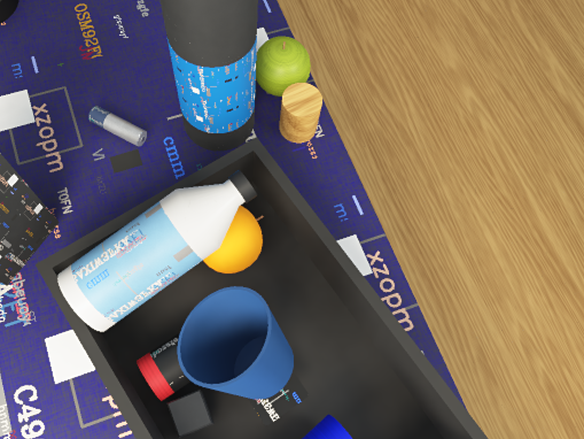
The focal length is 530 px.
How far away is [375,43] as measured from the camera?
1.79 metres

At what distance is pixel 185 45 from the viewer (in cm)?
49.0

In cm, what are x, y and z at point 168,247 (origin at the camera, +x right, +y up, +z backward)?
(-11.0, -2.5, -46.4)

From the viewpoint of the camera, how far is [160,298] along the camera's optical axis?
1.876 feet

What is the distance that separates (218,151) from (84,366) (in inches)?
11.48

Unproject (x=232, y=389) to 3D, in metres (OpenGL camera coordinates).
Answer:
(-0.049, -0.139, -0.424)

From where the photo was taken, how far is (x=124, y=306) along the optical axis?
471 mm

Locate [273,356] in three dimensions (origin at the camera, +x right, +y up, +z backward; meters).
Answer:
(-0.016, -0.114, -0.433)

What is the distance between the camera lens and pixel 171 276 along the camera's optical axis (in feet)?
1.57

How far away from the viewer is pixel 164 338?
0.56 metres

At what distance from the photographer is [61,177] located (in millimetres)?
621

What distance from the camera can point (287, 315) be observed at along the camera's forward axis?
57.7cm

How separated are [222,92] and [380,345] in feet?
1.01

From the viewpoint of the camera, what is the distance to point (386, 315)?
0.51 m
